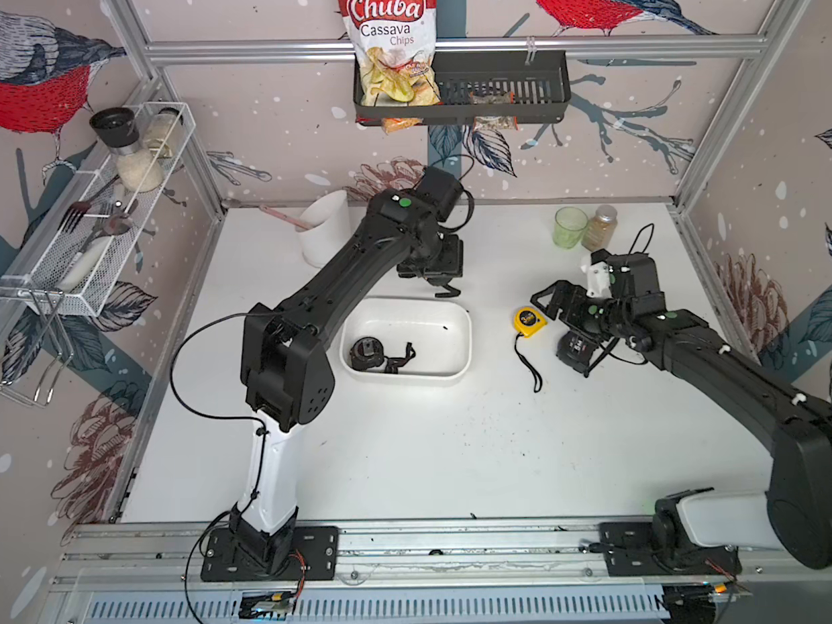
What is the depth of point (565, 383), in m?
0.919
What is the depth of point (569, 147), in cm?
118.9
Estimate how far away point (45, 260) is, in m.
0.669
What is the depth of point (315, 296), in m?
0.544
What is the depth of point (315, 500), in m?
0.813
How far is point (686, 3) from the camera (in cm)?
91.9
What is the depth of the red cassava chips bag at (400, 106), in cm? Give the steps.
Edge pixels: (361, 105), (439, 106)
Actual size ≈ 14.6 cm
Size in the image = √((439 − 361)² + (106 − 105)²) = 78 px
Focal length ≈ 490 px
Distance from the camera = focal length × actual size ÷ size in the image = 490 × 14.6 ÷ 78 = 91.7 cm
